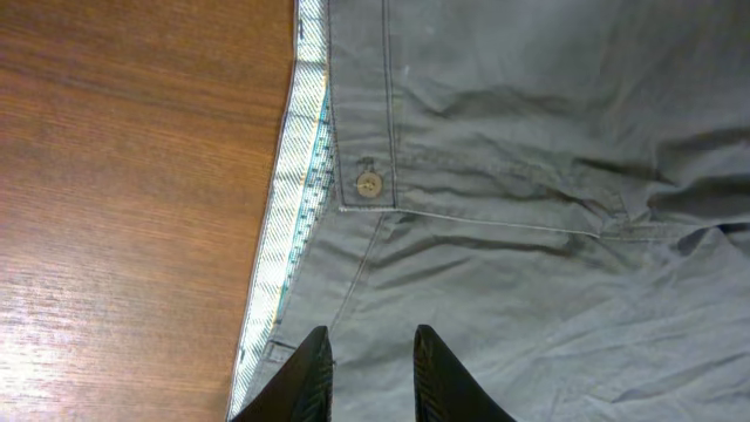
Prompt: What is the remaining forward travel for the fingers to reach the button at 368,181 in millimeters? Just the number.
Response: 158

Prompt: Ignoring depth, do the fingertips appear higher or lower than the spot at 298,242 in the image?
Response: lower

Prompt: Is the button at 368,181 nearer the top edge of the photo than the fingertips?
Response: yes

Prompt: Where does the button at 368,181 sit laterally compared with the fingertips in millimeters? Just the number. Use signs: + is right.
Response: -5

